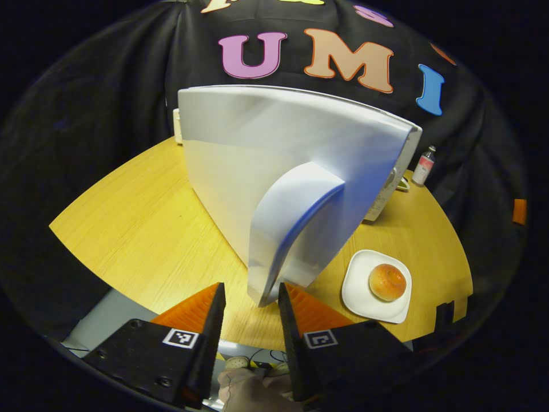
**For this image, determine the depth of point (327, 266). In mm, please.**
That's 262 millimeters.

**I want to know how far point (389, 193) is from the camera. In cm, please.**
28.1 centimeters, roughly.

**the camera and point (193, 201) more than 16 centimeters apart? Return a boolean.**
true

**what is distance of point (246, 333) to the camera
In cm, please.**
Close to 16.2 centimeters.

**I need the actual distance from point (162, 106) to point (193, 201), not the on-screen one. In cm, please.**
I'd say 77.1 centimeters.

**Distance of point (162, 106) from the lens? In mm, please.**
I'd say 670 millimeters.

